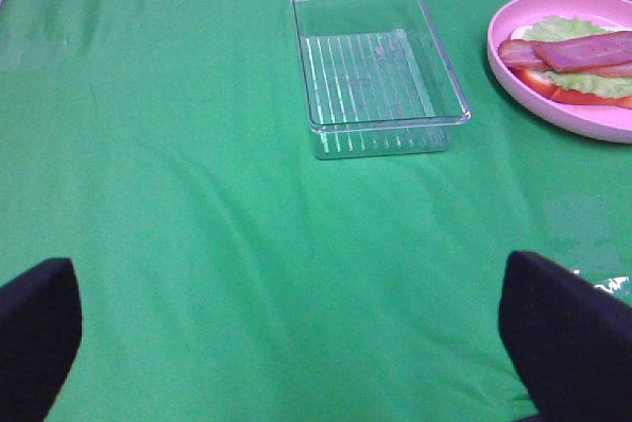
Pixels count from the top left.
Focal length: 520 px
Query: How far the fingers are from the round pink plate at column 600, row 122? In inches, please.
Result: 16.7 in
